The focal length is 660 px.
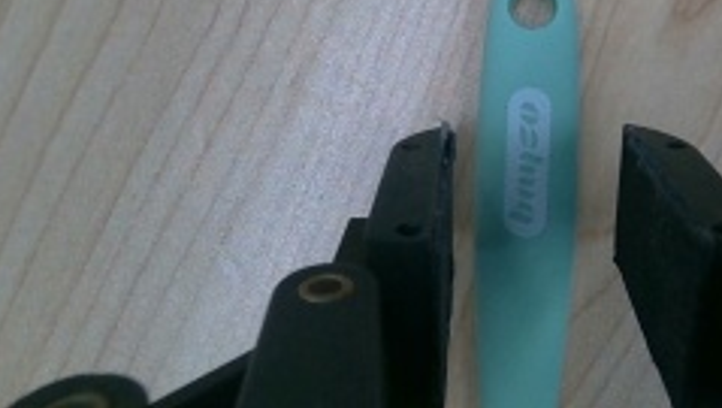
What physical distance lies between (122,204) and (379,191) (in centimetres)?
6.6

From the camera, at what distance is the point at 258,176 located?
0.406ft

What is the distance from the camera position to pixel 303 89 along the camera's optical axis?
0.393 ft

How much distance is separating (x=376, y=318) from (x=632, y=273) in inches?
1.81

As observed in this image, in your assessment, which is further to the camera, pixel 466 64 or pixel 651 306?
pixel 466 64

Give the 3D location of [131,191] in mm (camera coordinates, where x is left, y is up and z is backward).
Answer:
(41, 3, -129)

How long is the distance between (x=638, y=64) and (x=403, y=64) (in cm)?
4.2

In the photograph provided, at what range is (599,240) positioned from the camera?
11.4 centimetres

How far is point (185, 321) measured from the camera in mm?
130

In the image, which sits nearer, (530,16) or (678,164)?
(678,164)

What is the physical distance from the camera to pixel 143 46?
124 millimetres

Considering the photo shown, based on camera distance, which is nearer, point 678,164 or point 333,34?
point 678,164

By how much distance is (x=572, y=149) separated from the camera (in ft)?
0.344

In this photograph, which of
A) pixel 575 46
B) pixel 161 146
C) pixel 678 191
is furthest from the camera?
pixel 161 146

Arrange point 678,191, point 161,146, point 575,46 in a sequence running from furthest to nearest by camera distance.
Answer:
point 161,146
point 575,46
point 678,191

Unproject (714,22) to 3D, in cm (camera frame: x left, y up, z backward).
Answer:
(-6.2, 3.1, -10.4)

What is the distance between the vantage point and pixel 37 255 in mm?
134

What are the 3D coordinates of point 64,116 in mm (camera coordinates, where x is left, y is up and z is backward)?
(53, 16, -129)

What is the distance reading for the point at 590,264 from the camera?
11.4 centimetres

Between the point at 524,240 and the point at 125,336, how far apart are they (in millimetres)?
76

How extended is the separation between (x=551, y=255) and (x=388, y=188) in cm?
4.0

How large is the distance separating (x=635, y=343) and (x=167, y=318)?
0.282 feet

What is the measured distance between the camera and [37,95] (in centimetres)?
12.9
